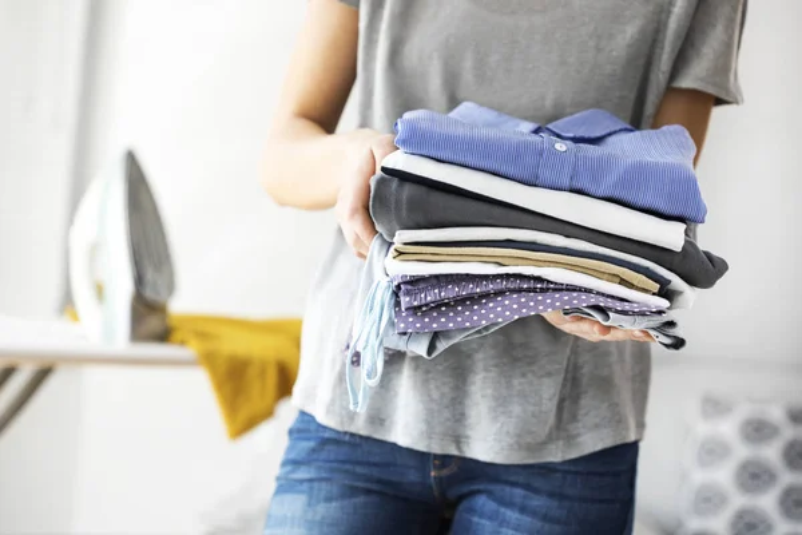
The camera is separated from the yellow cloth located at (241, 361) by 2.2 m.
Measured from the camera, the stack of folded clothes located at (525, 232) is 1.2 m away.
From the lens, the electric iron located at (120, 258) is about 2.2 m away.
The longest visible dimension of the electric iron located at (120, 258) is 0.3 m.
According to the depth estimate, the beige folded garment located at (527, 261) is 1.2 m from the camera.
